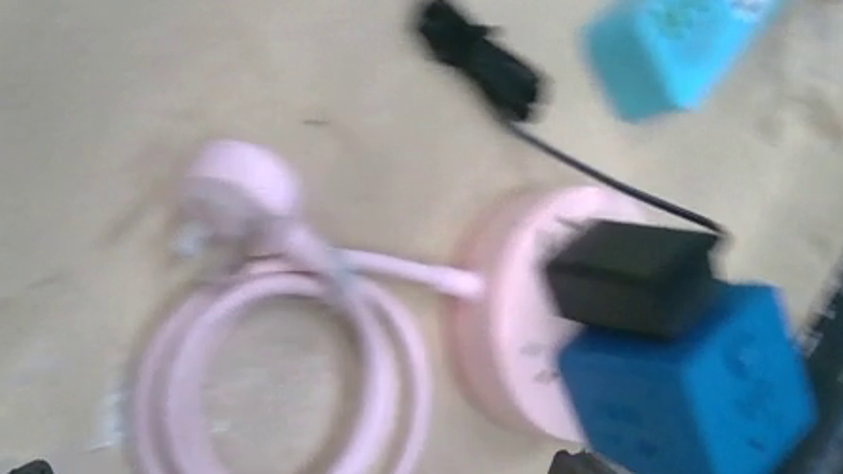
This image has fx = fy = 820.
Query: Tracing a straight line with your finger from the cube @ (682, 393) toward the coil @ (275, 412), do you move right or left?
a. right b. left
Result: b
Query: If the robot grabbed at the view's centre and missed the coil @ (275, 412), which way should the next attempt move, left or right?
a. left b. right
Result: a
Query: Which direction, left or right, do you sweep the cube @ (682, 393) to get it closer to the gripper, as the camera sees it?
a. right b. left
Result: b
